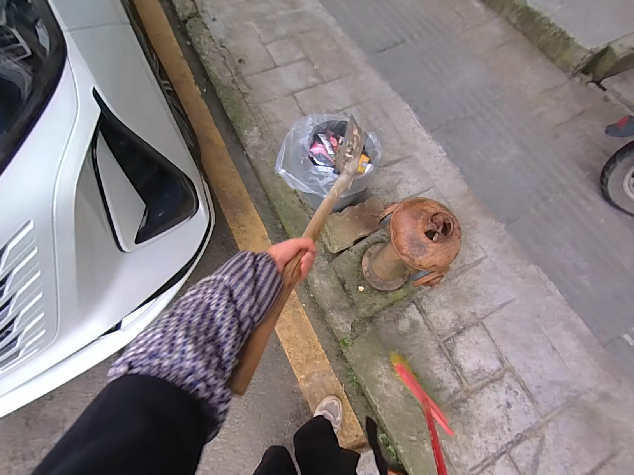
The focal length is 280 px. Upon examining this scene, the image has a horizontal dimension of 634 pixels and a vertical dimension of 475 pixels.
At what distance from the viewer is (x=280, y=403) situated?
112.3 centimetres

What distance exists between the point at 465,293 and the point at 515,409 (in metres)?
0.440

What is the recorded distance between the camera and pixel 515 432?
1.025 meters

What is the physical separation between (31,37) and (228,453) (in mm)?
1292

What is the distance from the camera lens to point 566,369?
3.605ft

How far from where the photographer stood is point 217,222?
1.340 meters

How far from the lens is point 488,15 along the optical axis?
186.9 cm

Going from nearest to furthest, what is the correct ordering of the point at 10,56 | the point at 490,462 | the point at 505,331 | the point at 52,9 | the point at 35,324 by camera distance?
the point at 10,56
the point at 52,9
the point at 35,324
the point at 490,462
the point at 505,331

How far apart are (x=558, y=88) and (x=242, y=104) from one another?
1.859 metres

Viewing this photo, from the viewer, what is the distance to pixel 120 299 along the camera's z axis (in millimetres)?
771

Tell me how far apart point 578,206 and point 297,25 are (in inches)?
74.93

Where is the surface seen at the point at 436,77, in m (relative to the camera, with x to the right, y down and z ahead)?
(0.706, -0.943, 1.656)

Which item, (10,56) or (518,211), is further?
(518,211)

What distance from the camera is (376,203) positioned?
122.9 cm

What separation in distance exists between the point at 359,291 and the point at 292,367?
0.427 metres

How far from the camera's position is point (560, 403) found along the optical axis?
106.5 centimetres

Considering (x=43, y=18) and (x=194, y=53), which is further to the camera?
(x=194, y=53)

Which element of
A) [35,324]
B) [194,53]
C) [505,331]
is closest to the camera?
[35,324]

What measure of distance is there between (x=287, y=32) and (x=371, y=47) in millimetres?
529

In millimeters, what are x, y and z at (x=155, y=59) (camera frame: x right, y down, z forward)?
(-739, -815, 1285)

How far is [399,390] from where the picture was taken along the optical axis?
106.0cm

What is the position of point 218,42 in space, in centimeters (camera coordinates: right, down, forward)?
(-57.5, -113.8, 163.6)

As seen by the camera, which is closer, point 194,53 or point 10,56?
point 10,56
